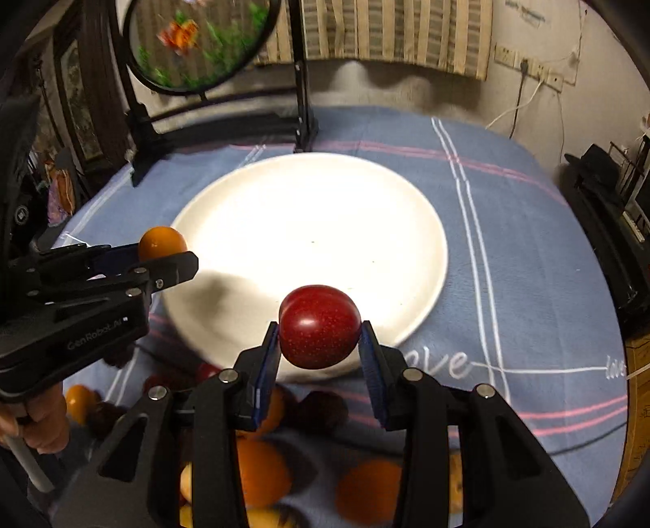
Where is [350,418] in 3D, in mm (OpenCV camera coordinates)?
(19, 99, 138)

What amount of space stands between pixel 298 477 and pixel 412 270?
0.580ft

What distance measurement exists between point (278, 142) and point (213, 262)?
267 mm

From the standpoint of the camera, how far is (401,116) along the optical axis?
15.72 inches

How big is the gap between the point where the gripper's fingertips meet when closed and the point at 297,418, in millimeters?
66

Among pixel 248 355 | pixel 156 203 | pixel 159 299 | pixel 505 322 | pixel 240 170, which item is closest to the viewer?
pixel 248 355

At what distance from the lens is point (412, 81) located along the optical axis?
689 mm

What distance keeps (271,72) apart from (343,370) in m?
1.06

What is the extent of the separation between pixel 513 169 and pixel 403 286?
0.30 meters

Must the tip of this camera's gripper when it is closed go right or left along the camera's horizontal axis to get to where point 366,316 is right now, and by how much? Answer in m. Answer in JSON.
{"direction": "right", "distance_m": 0.032}

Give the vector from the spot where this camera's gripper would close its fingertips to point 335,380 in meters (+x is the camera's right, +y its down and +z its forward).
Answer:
(0.008, 0.041, 0.026)

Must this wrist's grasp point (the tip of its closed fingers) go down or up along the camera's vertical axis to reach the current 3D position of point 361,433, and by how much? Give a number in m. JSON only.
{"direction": "down", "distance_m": 0.071}

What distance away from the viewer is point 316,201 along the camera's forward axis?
26.2 centimetres

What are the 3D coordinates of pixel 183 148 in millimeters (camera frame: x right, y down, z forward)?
(-285, -241, 418)

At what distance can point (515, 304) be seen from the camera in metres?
0.17

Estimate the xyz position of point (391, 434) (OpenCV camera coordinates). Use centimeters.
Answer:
(4.4, 10.8, 12.8)

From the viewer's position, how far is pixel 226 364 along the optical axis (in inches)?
5.28

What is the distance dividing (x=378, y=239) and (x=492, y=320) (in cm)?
12.5

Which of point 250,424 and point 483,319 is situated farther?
point 483,319

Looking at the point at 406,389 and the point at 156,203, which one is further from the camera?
the point at 156,203

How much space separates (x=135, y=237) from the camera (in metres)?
0.26

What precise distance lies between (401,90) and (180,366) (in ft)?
3.34

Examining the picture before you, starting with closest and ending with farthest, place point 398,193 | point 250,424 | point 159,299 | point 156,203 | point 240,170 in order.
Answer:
point 250,424
point 159,299
point 398,193
point 240,170
point 156,203

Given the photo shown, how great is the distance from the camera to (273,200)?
0.873 feet

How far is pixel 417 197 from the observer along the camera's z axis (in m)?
0.22

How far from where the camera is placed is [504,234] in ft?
0.69

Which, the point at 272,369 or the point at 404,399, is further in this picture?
the point at 272,369
